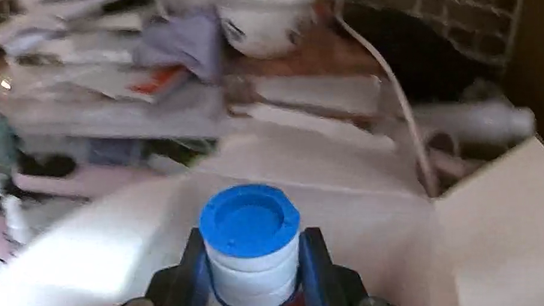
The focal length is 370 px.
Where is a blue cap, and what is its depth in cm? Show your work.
Pixel: (248, 222)
Edge pixels: (200, 221), (299, 221)
Size in the image = 299 - 200 = 99 px
Actual size ≈ 2.8 cm
Depth = focal length × actual size / size in the image = 370 × 2.8 / 99 = 10.5 cm
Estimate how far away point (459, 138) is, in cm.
40.0
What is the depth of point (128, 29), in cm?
45.4
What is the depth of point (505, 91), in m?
0.58
